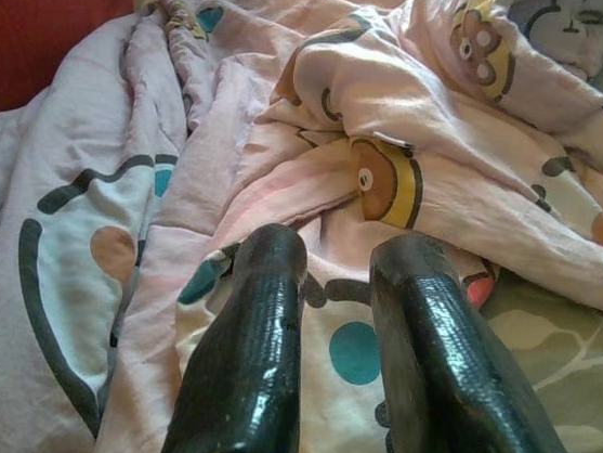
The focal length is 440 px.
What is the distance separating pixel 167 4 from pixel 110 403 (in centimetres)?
47.4

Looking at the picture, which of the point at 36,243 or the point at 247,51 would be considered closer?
the point at 36,243

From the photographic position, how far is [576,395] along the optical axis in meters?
0.21

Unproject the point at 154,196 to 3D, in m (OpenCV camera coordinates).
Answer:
(-0.095, -0.019, 0.283)

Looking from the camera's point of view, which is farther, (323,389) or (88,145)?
(88,145)

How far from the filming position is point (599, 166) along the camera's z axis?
0.840 ft

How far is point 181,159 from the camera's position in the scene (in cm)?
30.7

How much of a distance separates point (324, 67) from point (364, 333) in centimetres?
17.3

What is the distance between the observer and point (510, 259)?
222 mm

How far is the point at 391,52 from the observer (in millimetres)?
296

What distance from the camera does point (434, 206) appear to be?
9.19 inches

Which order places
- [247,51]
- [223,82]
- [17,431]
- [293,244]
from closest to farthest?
[293,244] < [17,431] < [223,82] < [247,51]

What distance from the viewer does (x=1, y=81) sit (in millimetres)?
345

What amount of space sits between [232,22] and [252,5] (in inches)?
1.95

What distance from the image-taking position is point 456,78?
29.9 cm

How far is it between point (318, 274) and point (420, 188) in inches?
2.95

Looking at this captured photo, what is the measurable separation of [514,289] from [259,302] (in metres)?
0.21

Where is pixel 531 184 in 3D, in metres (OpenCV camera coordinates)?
(0.132, -0.024, 0.249)

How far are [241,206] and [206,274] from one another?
0.172 feet

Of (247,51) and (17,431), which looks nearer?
(17,431)

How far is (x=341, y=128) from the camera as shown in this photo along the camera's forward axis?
0.31 m

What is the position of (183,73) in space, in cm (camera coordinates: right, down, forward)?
(-10.9, -14.1, 40.5)

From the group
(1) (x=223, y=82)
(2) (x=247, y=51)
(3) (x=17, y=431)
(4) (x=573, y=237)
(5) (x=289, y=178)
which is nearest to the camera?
(3) (x=17, y=431)
